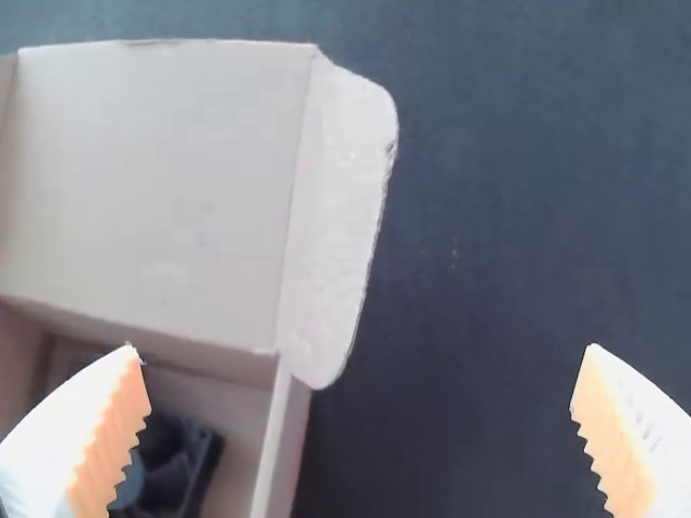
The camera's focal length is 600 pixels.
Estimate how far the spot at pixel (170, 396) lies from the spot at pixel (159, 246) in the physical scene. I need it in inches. About 4.7in.
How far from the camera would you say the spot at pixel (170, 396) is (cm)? About 31.7cm.
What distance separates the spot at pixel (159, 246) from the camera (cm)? About 23.3cm.
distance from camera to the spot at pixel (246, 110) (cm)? About 22.7cm.
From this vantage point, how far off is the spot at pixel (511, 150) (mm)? About 377mm.
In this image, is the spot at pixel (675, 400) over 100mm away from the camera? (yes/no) Yes.
